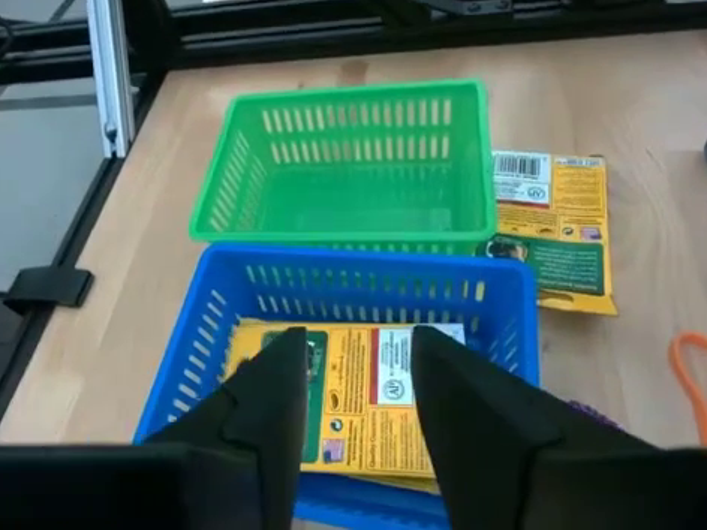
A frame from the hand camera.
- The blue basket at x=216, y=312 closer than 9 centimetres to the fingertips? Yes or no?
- No.
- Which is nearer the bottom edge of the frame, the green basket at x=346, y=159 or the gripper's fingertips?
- The gripper's fingertips.
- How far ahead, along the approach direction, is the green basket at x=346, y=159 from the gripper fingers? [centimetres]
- 23.7 centimetres.
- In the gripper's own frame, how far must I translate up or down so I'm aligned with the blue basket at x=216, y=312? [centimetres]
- 5.0 centimetres down.
